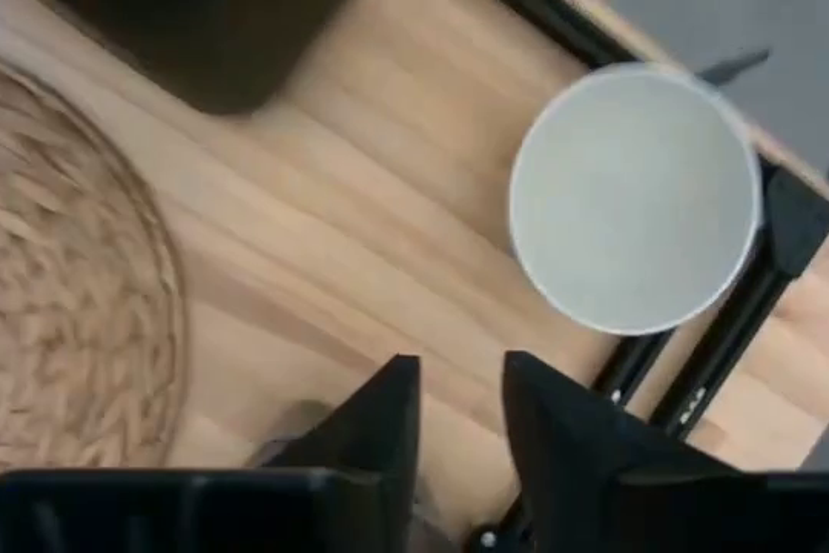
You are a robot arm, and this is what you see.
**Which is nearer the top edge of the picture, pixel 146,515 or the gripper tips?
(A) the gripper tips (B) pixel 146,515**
(A) the gripper tips

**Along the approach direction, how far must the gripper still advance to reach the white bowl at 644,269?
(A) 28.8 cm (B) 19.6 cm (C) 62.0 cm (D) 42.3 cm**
(B) 19.6 cm

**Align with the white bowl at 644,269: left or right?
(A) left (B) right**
(B) right

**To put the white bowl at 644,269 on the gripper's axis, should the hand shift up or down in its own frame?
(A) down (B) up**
(A) down

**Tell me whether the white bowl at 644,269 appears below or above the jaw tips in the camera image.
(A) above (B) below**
(A) above

